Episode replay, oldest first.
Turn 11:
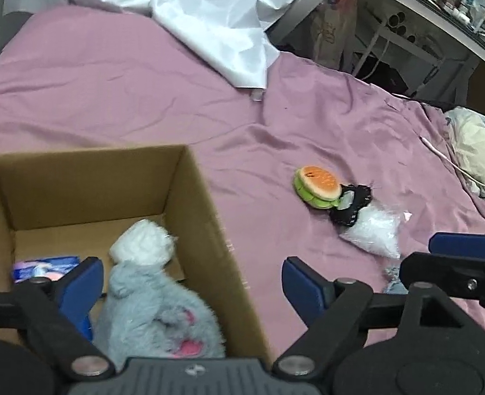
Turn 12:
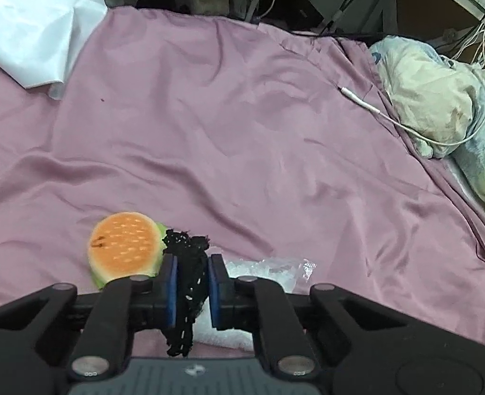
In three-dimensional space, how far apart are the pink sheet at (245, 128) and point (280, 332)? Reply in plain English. Roughly 29.5cm.
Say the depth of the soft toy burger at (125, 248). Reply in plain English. Roughly 21.2cm.
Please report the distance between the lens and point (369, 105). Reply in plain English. Roughly 48.6cm from the viewpoint.
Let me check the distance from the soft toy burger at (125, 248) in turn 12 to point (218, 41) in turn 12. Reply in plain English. My estimate is 32.0cm.
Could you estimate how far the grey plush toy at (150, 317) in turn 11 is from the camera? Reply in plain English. I'd estimate 20.6cm.
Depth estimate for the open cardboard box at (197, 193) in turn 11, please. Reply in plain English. Estimated at 25.5cm.
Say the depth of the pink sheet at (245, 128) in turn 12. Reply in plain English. About 35.3cm.
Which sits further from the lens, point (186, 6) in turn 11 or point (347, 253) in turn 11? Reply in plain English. That would be point (186, 6) in turn 11.
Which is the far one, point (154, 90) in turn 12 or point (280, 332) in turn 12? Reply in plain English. It's point (154, 90) in turn 12.
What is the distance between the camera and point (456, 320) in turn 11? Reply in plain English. Point (456, 320) in turn 11 sits about 7.6cm away.
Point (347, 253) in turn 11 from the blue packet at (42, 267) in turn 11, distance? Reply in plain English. My estimate is 30.6cm.
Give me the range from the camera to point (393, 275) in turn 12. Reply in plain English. I'd estimate 32.3cm.
